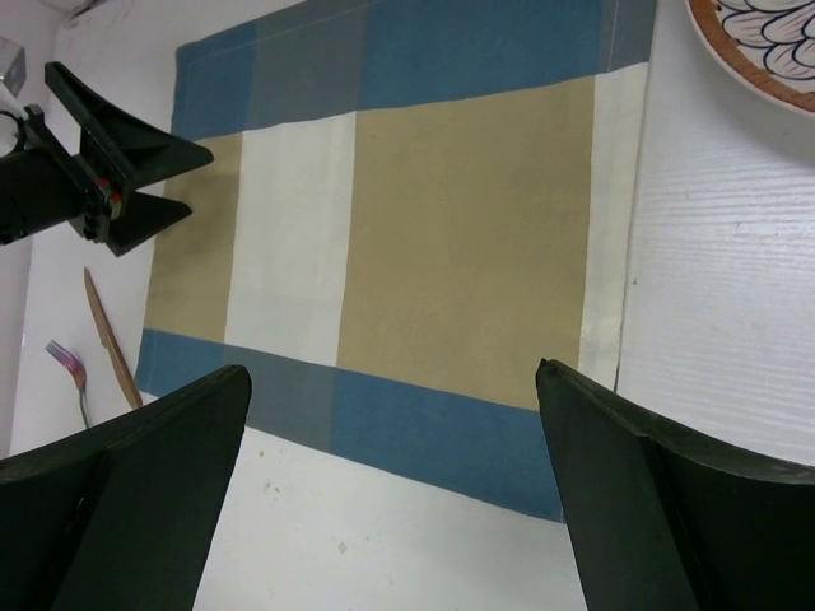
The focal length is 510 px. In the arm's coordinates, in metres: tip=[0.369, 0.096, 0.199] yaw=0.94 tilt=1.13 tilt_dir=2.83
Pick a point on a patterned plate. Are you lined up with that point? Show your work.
Patterned plate: at (762, 38)
Spot straight below the gripper: (564, 379)
Gap right in the picture ~ 0.110 m
Gap up in the picture ~ 0.155 m
Picture right, in the arm's axes = (cos(yaw), sin(yaw)) = (cos(0.94), sin(0.94)) = (0.590, 0.808)
Picture up, in the arm's axes = (-sin(yaw), cos(yaw)) = (-0.808, 0.590)
Move = gap right * picture right + gap up * picture up = 0.110 * (0.590, 0.808) + 0.155 * (-0.808, 0.590) = (-0.060, 0.180) m
New position = tip + move = (0.369, 0.096) + (-0.060, 0.180) = (0.309, 0.276) m
Distance to move = sqrt((-0.060)**2 + 0.180**2) = 0.190 m
Lined up (within 0.02 m)? 0.190 >= 0.02, so no
